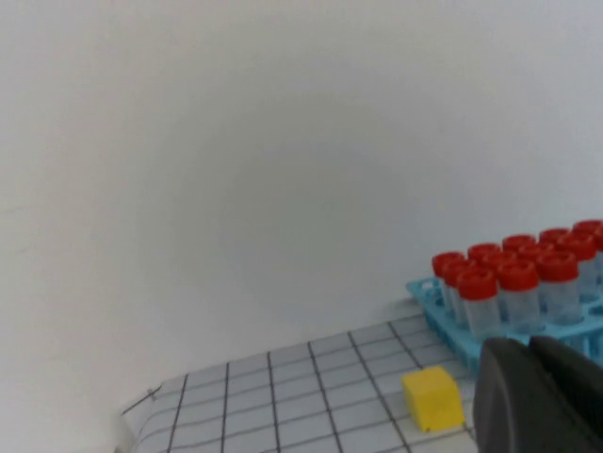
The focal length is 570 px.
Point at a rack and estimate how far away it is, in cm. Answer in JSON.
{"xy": [443, 326], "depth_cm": 53.8}
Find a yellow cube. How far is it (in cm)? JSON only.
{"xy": [433, 399], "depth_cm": 45.9}
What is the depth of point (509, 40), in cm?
63.6
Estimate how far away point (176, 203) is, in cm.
66.0
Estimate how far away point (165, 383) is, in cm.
70.4
